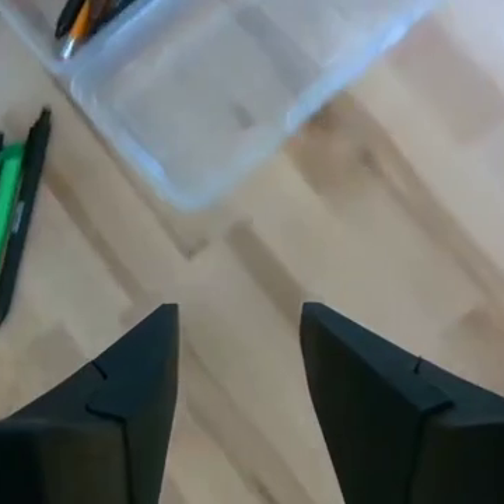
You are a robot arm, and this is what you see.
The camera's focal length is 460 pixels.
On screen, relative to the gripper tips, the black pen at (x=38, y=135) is higher.
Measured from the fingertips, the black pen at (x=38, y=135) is 240 mm away.
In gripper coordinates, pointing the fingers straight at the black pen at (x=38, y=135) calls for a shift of 120 mm left and 22 mm up.
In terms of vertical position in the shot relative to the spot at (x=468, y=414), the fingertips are further up.
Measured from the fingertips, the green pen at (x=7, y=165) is 239 mm away.
